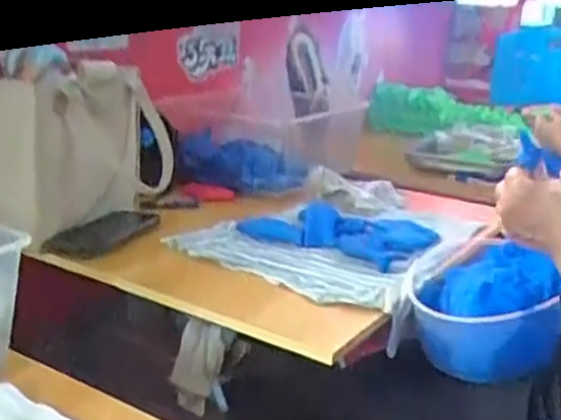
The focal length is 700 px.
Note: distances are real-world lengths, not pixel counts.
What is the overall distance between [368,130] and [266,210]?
0.862m

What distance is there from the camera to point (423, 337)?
78.4 centimetres

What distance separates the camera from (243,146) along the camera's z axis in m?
1.290

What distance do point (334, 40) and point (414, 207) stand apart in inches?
27.26

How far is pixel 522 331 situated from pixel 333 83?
3.613 feet

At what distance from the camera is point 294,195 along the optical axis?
1188mm

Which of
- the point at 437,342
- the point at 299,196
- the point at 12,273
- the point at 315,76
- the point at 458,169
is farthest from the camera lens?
the point at 315,76

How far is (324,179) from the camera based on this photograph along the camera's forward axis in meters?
1.136

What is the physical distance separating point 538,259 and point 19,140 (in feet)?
2.128

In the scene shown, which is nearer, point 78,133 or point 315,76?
point 78,133

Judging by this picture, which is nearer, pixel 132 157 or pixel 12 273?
pixel 12 273

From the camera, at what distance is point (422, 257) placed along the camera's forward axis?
899mm

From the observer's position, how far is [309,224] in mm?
957

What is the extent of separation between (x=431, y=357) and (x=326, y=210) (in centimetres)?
27.7

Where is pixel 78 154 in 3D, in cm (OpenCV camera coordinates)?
(-26.4, -7.3, 93.2)

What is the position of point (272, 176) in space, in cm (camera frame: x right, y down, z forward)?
(-1.4, -6.3, 131.1)

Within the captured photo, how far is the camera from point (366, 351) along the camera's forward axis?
84.2 cm

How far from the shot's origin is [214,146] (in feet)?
4.332

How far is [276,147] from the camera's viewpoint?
4.234ft

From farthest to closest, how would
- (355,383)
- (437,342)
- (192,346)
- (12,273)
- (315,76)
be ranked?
(315,76) → (192,346) → (355,383) → (437,342) → (12,273)

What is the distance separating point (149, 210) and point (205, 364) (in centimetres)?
26.1

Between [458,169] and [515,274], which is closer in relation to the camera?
[515,274]

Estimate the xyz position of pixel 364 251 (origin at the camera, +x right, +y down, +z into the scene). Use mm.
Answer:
(112, 55, 937)
